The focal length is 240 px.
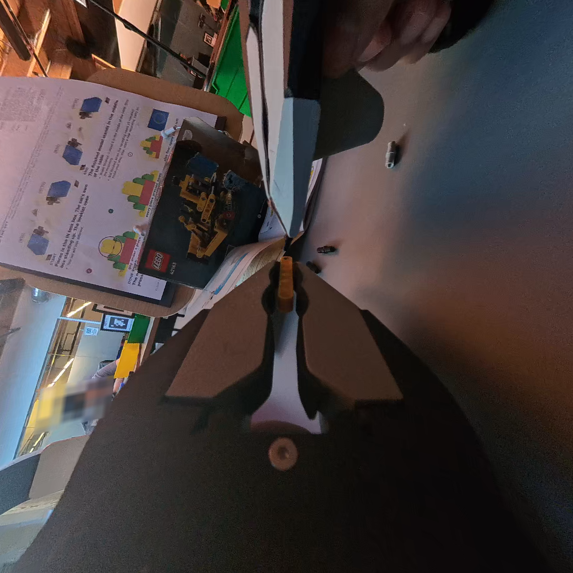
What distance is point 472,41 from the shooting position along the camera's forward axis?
12.7cm

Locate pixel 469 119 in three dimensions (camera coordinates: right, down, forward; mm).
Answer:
(90, -81, 117)

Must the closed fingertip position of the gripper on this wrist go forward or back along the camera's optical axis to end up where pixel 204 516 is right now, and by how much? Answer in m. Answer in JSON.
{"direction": "back", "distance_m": 0.110}

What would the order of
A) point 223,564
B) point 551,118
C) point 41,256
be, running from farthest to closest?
point 41,256 → point 551,118 → point 223,564

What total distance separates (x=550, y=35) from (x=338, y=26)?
0.291 feet

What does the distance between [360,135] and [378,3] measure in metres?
0.043

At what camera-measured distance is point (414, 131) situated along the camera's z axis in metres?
0.144

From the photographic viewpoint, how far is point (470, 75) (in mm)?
123

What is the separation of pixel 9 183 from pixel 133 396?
47.6 cm

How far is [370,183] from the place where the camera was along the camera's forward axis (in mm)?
165

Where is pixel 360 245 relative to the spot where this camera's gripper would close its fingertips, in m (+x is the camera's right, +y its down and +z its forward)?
(0.049, -0.012, 0.006)

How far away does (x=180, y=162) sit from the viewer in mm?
251

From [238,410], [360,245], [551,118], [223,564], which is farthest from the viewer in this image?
[360,245]

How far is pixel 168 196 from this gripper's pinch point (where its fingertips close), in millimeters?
175

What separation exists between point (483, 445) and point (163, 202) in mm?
291

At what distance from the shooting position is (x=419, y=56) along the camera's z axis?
12.9 centimetres

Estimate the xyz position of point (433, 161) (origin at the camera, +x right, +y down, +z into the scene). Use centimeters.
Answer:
(7.9, -6.7, 12.9)

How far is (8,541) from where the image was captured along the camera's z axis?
6.797ft

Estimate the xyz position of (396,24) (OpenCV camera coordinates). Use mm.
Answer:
(50, -120, 110)

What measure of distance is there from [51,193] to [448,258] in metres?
0.469

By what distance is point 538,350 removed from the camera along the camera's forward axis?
0.078m

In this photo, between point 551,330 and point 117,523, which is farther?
point 551,330

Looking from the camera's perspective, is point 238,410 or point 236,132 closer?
point 238,410

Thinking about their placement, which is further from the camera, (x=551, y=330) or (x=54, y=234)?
(x=54, y=234)

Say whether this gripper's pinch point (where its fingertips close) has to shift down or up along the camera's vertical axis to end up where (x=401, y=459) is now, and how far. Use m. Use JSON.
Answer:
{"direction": "down", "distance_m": 0.050}

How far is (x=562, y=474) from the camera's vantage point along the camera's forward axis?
0.223 feet

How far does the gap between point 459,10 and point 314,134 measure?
0.104 meters
